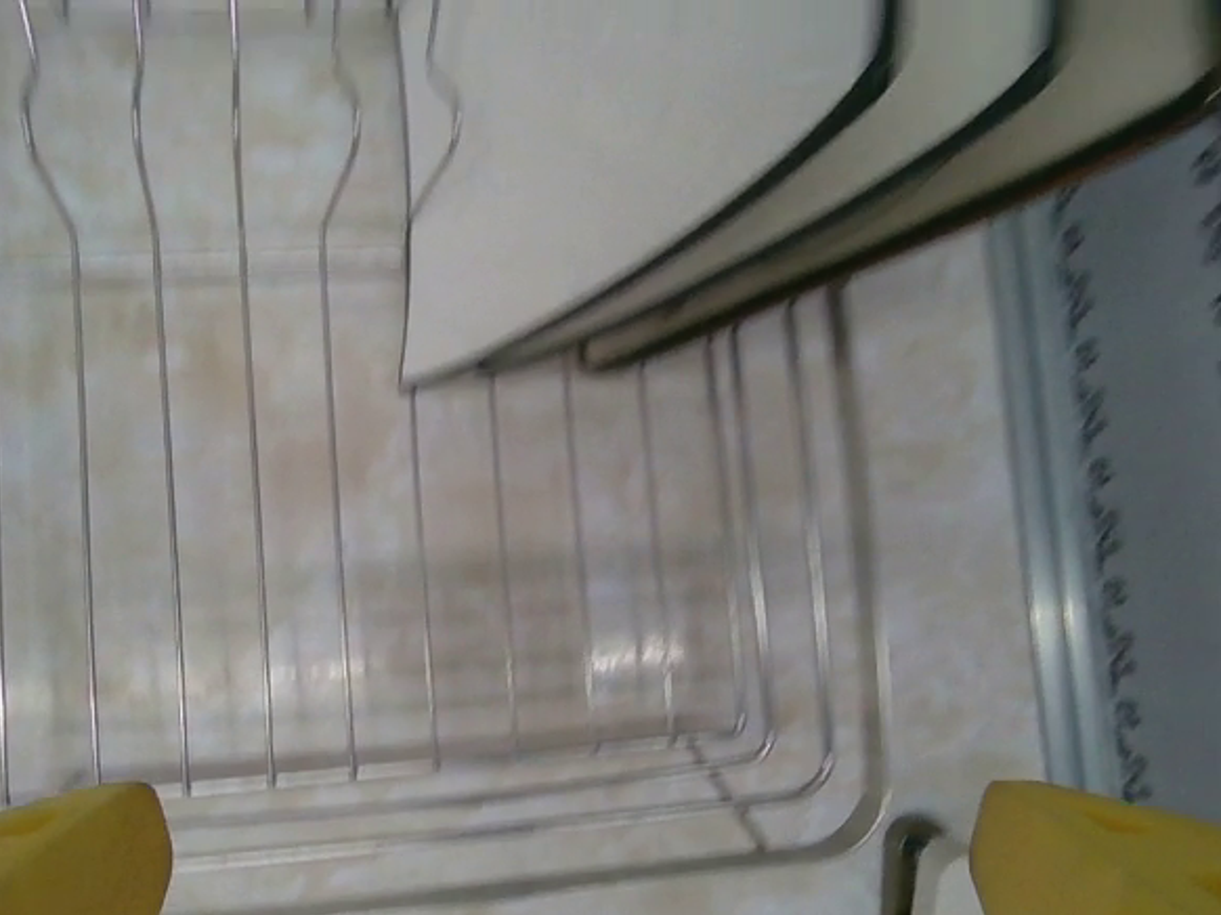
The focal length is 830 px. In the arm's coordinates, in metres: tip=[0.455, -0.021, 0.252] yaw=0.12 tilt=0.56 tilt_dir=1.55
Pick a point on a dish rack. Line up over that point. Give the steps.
Dish rack: pixel (527, 630)
Where the gripper would land: (514, 659)
Error right in the picture ≈ 0.005 m
Error up in the picture ≈ 0.011 m
Picture right, in the arm's axes = (cos(yaw), sin(yaw)) = (cos(0.12), sin(0.12)) = (0.993, 0.120)
Picture up, in the arm's axes = (-sin(yaw), cos(yaw)) = (-0.120, 0.993)
Move = error right × picture right + error up × picture up = 0.005 × (0.993, 0.120) + 0.011 × (-0.120, 0.993) = (0.004, 0.012) m
Target = tip + move = (0.455, -0.021) + (0.004, 0.012) = (0.459, -0.009) m
Length of the move = √(0.004² + 0.012²) = 0.013 m
Already lined up (within 0.02 m)? 0.013 < 0.02, so yes
